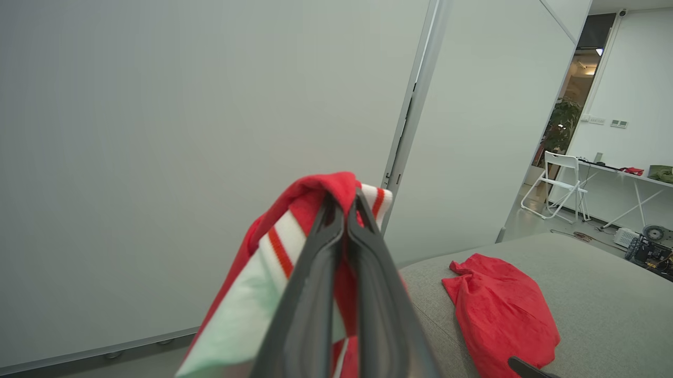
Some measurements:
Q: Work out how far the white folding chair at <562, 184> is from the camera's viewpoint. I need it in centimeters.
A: 288.2 centimeters
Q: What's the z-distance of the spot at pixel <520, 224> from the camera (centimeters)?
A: 269.4 centimeters
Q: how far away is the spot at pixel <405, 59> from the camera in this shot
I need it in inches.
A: 26.6 inches
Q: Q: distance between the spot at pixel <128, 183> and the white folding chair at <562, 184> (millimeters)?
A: 3861 millimeters
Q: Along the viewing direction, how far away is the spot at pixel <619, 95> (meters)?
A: 2.949 meters
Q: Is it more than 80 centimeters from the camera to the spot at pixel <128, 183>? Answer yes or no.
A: no
